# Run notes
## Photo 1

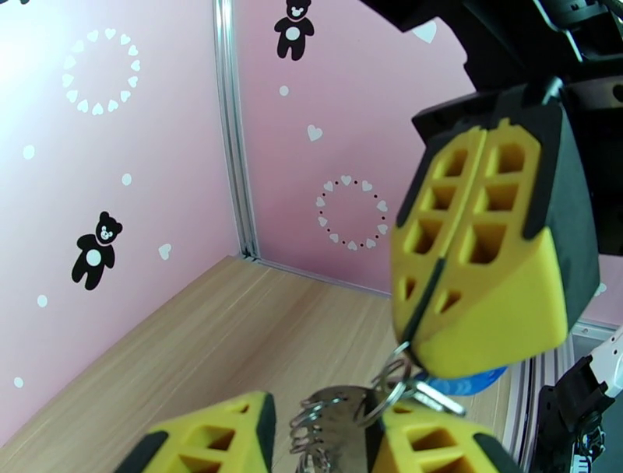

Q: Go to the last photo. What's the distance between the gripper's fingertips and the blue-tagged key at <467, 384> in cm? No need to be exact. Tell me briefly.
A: Roughly 4cm.
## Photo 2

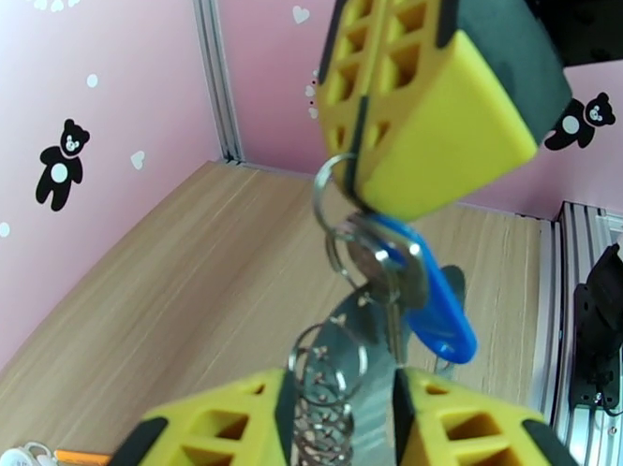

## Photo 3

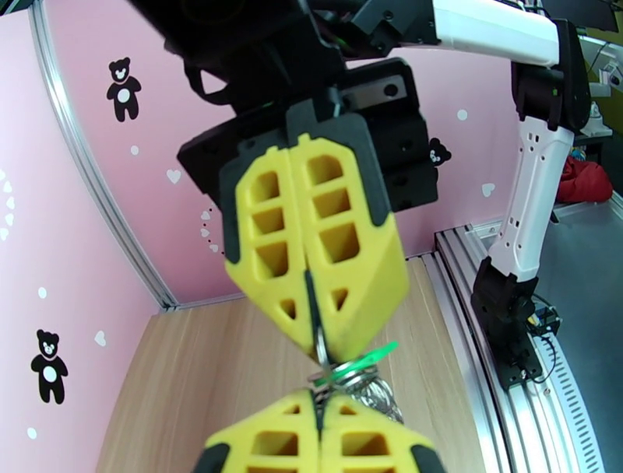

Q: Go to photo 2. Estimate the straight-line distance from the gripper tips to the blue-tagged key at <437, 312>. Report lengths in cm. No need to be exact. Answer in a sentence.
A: The fingertips are 3cm from the blue-tagged key at <437, 312>.
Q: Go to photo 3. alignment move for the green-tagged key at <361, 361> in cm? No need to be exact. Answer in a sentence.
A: It needs 1cm right and 2cm up.
